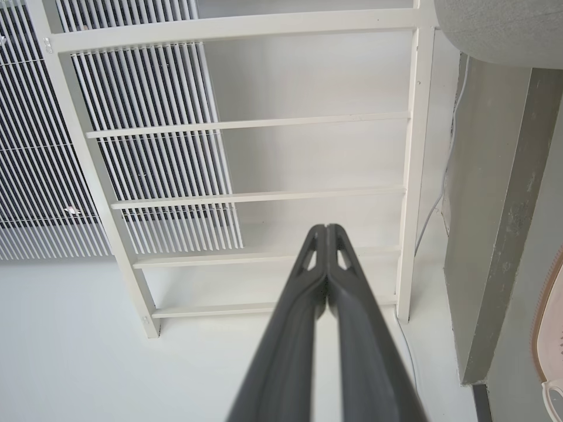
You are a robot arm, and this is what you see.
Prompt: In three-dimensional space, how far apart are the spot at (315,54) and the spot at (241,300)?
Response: About 841 millimetres.

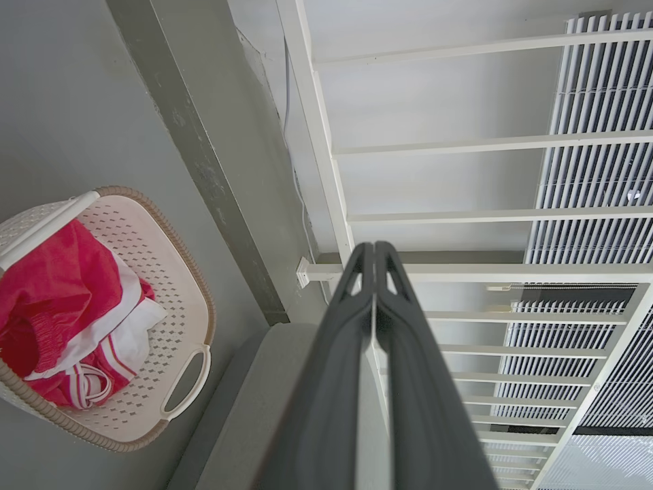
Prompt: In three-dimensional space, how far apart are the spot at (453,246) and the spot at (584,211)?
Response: About 449 millimetres.

